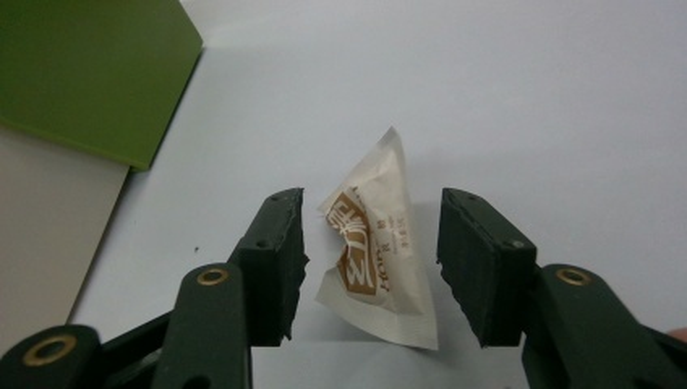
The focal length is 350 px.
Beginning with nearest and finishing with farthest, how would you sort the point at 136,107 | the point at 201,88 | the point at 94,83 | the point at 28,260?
the point at 28,260, the point at 94,83, the point at 136,107, the point at 201,88

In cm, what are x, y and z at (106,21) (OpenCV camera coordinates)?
(-11.6, -8.4, 17.1)

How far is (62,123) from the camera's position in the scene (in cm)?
14.4

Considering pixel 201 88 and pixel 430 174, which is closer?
pixel 430 174

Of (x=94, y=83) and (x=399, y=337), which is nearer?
(x=399, y=337)

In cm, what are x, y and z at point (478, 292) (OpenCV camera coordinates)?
(2.9, 2.1, 7.5)

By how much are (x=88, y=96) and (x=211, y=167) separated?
6.1 cm

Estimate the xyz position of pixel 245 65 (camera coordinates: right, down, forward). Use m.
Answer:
(-0.063, -0.084, 0.229)

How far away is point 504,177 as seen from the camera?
0.137 metres

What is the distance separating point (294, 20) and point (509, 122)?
170 millimetres

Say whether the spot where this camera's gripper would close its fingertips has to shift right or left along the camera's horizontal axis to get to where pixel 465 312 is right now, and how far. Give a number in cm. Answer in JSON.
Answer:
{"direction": "right", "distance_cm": 2.0}

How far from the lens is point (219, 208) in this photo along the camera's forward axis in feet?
0.536

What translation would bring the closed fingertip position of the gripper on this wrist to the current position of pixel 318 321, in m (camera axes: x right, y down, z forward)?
(-0.017, 0.037, 0.009)

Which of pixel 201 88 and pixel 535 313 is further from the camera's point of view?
pixel 201 88

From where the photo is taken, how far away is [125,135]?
17.5 cm

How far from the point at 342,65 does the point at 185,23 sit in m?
0.117

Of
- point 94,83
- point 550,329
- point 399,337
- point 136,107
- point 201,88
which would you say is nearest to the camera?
point 550,329

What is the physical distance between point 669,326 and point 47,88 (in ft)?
0.746

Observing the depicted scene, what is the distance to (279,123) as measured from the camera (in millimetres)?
187

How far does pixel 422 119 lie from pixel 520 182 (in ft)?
0.174

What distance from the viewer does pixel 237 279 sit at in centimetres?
6.7

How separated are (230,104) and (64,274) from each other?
0.118m

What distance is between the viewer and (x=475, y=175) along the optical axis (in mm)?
140

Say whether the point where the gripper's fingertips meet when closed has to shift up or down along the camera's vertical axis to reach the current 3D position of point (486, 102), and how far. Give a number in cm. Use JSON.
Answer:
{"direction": "up", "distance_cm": 4.8}

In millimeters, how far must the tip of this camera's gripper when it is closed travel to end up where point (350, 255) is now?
17

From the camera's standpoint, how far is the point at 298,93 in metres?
0.198

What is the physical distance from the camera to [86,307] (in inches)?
5.89
